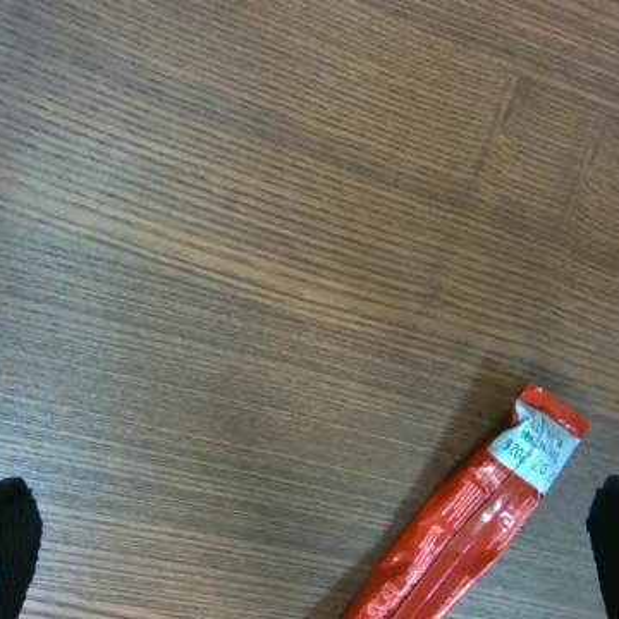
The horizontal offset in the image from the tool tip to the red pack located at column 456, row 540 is 4.9 centimetres right.
